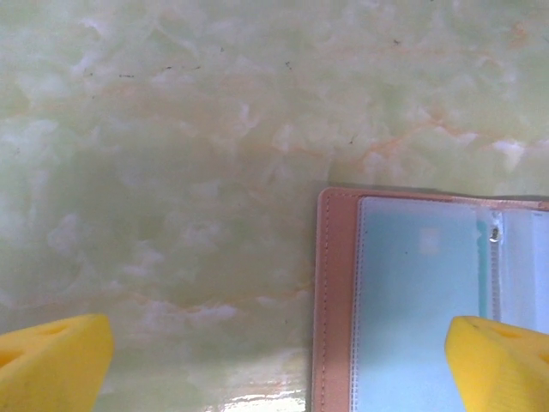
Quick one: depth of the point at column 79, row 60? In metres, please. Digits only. 0.13
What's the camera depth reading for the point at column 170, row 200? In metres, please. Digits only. 0.13
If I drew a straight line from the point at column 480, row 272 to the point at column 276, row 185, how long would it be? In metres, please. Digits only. 0.10
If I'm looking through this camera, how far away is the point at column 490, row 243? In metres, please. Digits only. 0.15
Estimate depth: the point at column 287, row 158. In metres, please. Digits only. 0.14
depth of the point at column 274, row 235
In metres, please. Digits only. 0.14
